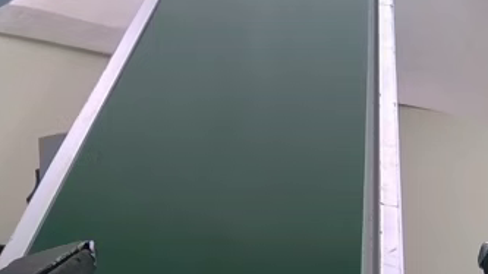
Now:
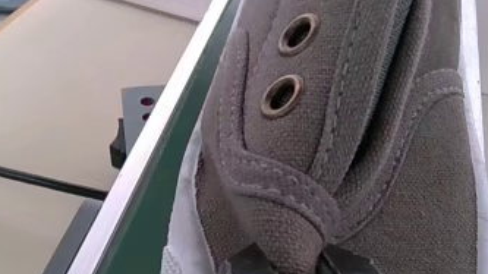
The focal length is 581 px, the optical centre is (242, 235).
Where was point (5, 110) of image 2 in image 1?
out of view
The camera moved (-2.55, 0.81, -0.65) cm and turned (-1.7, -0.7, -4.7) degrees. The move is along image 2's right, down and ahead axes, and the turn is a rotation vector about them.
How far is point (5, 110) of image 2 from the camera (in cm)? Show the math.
Same point in image 1: out of view, so can't triangulate
Depth by eye ≈ 26.1 cm
